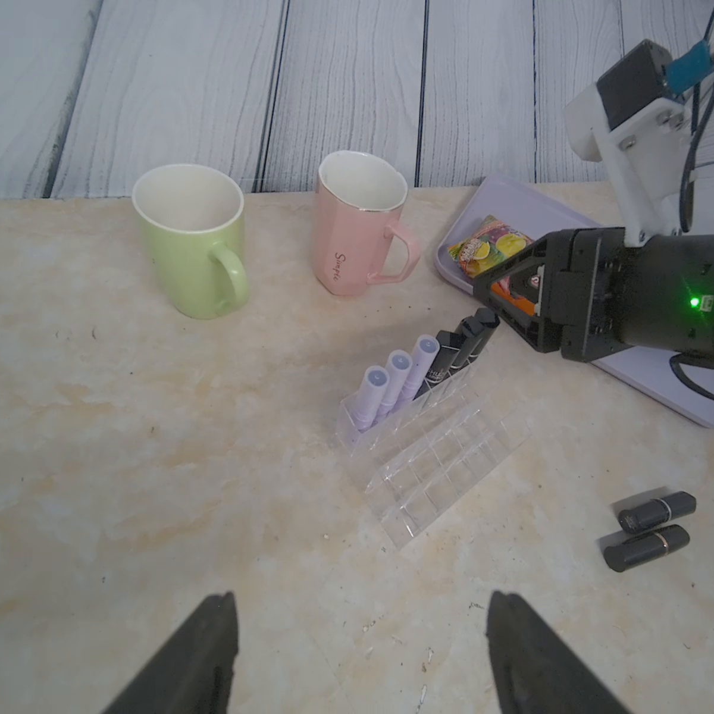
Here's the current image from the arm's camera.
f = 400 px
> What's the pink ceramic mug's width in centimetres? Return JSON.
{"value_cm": 7.8}
